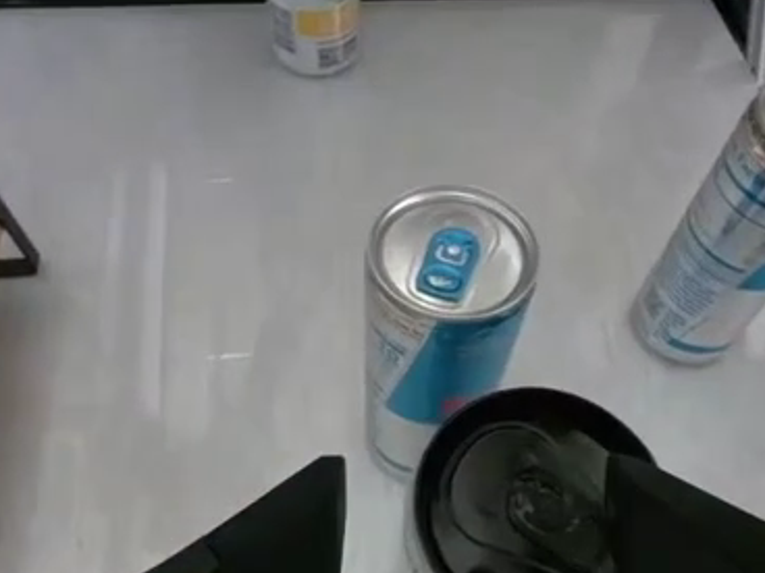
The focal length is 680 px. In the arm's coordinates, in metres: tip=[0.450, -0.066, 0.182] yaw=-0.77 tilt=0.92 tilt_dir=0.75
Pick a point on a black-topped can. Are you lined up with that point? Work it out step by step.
Black-topped can: at (524, 530)
Where the gripper would land, going straight down: (451, 538)
Gap right in the image ≈ 0.015 m
Gap up in the image ≈ 0.002 m
Image right, in the arm's axes = (cos(yaw), sin(yaw)) = (cos(-0.77), sin(-0.77)) = (0.718, -0.696)
Image up, in the arm's axes = (-sin(yaw), cos(yaw)) = (0.696, 0.718)
Move = gap right × image right + gap up × image up = 0.015 × (0.718, -0.696) + 0.002 × (0.696, 0.718) = (0.012, -0.009) m
Target = tip + move = (0.450, -0.066) + (0.012, -0.009) = (0.462, -0.075) m
Distance to move = √(0.012² + (-0.009)²) = 0.015 m
Lined up (within 0.02 m)? 0.015 < 0.02, so yes
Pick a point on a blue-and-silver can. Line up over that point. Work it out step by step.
Blue-and-silver can: at (441, 318)
Where the gripper would land, going straight down: (451, 538)
Gap right in the image ≈ 0.003 m
Gap up in the image ≈ 0.071 m
Image right, in the arm's axes = (cos(yaw), sin(yaw)) = (cos(-0.77), sin(-0.77)) = (0.718, -0.696)
Image up, in the arm's axes = (-sin(yaw), cos(yaw)) = (0.696, 0.718)
Move = gap right × image right + gap up × image up = 0.003 × (0.718, -0.696) + 0.071 × (0.696, 0.718) = (0.052, 0.049) m
Target = tip + move = (0.450, -0.066) + (0.052, 0.049) = (0.502, -0.017) m
Distance to move = √(0.052² + 0.049²) = 0.071 m
Lined up to begin with (within 0.02 m)? 0.071 ≥ 0.02, so no
